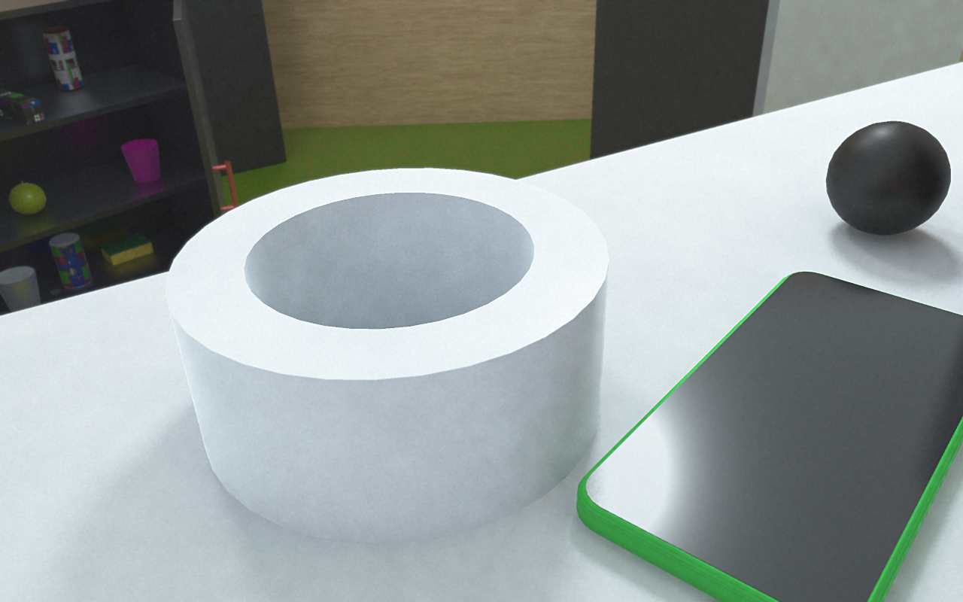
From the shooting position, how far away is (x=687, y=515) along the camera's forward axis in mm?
192

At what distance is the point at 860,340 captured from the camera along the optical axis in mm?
250

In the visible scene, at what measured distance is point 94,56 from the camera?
6.580 feet

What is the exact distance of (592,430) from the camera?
0.738 feet

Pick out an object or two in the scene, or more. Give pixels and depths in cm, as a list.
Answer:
- ball [888,177]: 29.9 cm

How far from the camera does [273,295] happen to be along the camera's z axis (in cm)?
24.1

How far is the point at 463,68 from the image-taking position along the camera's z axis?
291.7 centimetres

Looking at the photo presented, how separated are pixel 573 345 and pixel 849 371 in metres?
0.093

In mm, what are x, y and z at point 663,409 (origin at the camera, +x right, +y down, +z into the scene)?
(49, 29, 224)

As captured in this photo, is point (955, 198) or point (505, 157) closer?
point (955, 198)

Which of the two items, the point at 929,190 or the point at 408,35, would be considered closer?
the point at 929,190

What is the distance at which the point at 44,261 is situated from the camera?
82.27 inches

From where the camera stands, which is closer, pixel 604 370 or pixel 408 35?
pixel 604 370

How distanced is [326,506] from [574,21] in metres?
2.849

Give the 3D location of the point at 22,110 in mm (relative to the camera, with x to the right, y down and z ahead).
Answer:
(-926, -385, 1691)

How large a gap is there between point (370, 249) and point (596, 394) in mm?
87

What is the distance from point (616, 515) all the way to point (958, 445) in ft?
0.303

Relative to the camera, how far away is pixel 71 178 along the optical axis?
2039 millimetres
